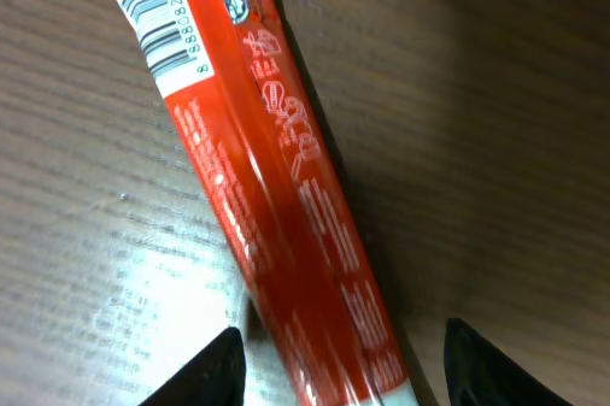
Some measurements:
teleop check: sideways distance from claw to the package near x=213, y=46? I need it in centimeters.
2.5 to the left
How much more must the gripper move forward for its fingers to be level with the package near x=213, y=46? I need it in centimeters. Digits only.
1.5
